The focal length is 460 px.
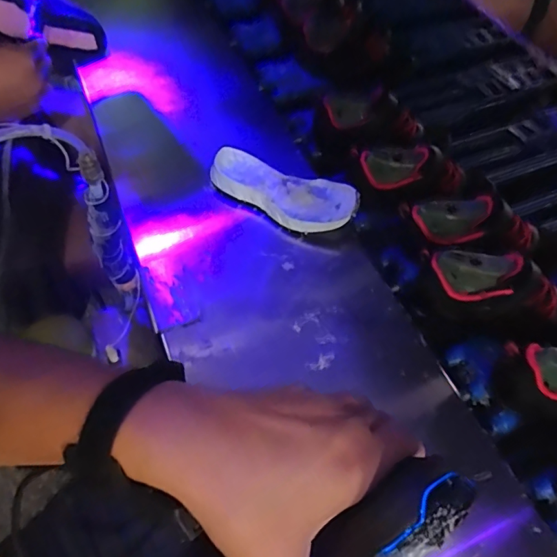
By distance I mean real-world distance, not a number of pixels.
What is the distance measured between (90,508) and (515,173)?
66.5 centimetres

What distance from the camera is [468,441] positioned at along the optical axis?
40.3 cm

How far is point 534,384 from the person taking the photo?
0.415m

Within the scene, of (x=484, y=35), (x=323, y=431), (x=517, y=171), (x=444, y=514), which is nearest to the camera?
(x=444, y=514)

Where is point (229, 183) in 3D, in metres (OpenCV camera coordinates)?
(-0.058, -0.113, 0.547)

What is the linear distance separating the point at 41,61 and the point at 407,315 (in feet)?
1.758

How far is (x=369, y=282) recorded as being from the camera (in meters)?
0.502

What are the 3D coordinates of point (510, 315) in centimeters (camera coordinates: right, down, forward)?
(23.6, 3.8, 46.7)

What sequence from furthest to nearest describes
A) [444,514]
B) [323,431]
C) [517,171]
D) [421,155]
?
1. [517,171]
2. [421,155]
3. [323,431]
4. [444,514]

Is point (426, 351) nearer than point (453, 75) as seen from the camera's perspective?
Yes

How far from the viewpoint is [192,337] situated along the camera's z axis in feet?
1.487

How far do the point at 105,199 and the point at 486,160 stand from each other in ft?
1.698

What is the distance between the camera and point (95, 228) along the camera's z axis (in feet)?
1.270

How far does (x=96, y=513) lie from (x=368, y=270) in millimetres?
376

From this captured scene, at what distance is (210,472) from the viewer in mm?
211

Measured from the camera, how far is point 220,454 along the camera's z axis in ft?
0.703

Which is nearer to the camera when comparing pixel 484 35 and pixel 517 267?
pixel 517 267

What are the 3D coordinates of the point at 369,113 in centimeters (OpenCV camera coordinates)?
(11.6, -20.9, 58.4)

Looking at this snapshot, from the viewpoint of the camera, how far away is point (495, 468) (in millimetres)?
390

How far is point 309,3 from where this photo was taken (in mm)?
719

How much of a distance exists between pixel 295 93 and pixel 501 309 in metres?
0.467

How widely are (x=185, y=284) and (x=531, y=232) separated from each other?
381 millimetres

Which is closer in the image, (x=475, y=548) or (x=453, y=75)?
(x=475, y=548)
